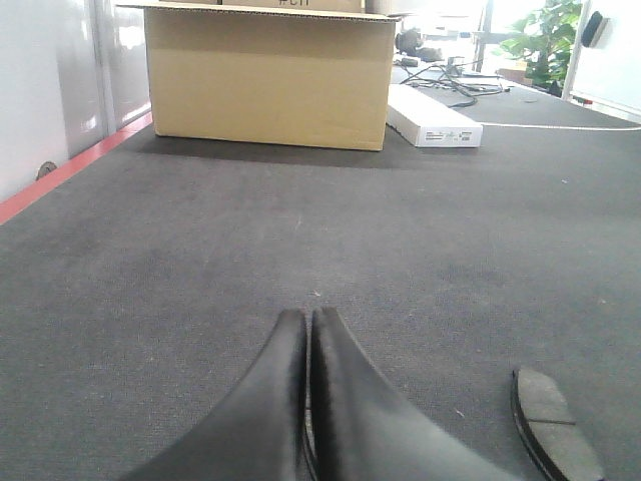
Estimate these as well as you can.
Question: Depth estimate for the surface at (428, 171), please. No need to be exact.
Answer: 0.87 meters

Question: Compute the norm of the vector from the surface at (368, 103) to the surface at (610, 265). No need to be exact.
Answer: 0.52 meters

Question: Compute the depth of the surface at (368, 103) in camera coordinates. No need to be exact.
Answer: 0.94 meters

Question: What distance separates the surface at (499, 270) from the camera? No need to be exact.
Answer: 0.54 meters

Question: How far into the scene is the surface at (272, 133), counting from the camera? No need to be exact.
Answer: 0.97 meters

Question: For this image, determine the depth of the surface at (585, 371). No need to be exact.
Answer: 0.39 meters

